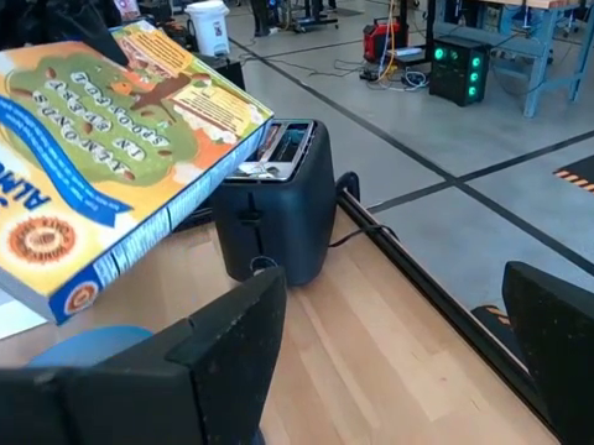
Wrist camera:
quick check: the black toaster located at (279, 204) left or right of the tool tip Left
Tell me whether the jaws would still fall short of the black toaster located at (279, 204) once pushed 56 centimetres along their axis. No
